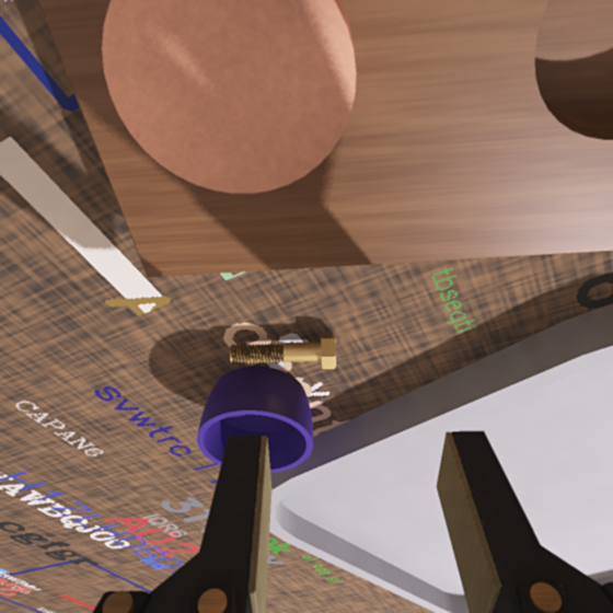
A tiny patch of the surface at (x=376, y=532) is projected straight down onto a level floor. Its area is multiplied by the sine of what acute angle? 90°
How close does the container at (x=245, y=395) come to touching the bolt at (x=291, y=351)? 0.7 cm
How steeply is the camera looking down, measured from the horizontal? 47°
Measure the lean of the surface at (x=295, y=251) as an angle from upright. 90°
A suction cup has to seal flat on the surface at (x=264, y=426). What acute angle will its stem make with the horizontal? 89°
